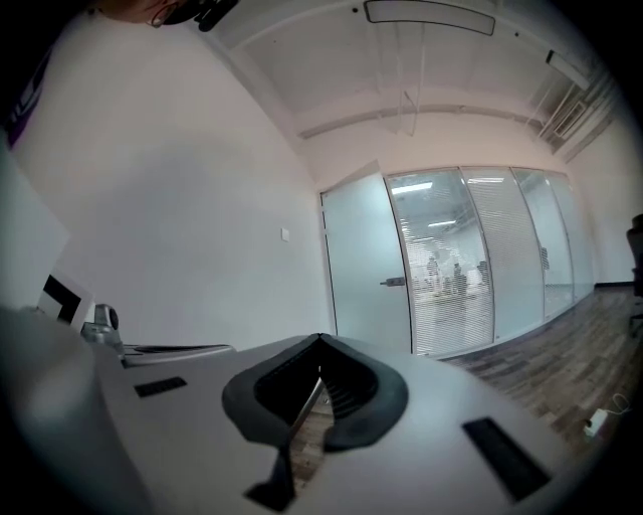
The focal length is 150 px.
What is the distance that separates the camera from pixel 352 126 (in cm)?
198.8

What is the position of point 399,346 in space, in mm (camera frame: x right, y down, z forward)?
(759, 855, 1247)

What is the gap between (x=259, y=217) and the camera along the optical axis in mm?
845

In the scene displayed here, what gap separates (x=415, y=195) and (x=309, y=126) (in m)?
1.815

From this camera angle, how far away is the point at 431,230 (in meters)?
1.521

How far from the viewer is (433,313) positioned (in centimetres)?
142.8

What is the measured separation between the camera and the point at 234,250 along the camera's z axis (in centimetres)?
64.8

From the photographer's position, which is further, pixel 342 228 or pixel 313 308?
pixel 342 228

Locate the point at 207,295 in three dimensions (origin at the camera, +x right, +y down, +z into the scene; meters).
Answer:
(-0.431, 0.141, 0.489)

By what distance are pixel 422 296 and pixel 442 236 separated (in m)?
0.727

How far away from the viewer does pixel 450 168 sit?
1474 millimetres

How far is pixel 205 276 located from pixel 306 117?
8.188 ft

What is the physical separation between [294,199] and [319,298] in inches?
39.67

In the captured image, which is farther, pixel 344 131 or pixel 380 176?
pixel 344 131

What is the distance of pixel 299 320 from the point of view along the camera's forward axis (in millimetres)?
1108

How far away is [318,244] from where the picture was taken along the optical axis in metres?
1.788

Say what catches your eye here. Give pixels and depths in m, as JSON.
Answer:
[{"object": "lever handle", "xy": [394, 283], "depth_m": 1.308}]
